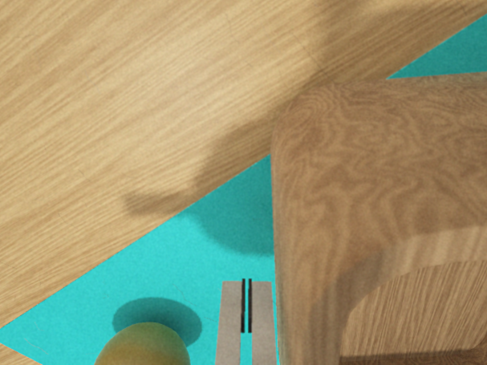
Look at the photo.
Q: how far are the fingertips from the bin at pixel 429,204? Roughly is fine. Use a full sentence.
The bin at pixel 429,204 lies roughly 101 mm from the fingertips.
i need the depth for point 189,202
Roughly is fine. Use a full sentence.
Judging by eye, point 189,202 is 153 mm from the camera.
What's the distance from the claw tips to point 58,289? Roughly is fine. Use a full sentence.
The distance from the fingertips to point 58,289 is 112 mm.
